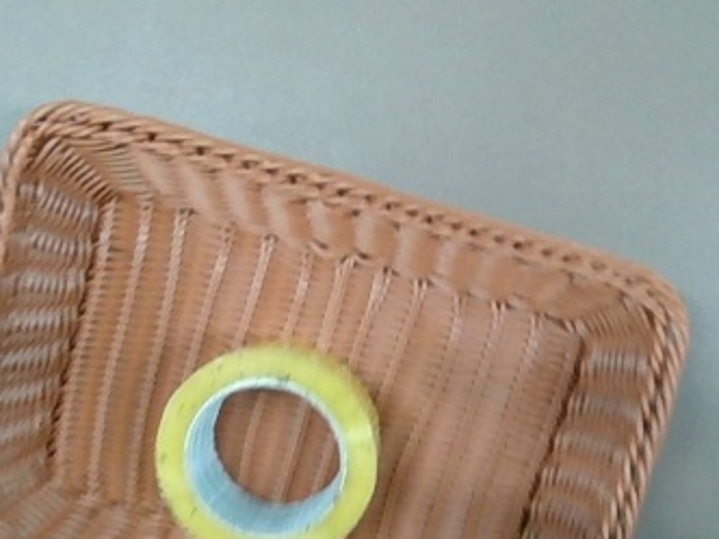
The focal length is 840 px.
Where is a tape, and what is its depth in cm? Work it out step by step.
Position in the image: (250, 531)
Endpoints: (157, 455), (377, 455)
Span in the image = 377 - 157 = 220 px
True span: about 11.1 cm
Depth = focal length * true span / span in the image = 840 * 11.1 / 220 = 42.4 cm
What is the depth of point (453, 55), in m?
0.450
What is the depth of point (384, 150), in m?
0.458
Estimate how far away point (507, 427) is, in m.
0.464
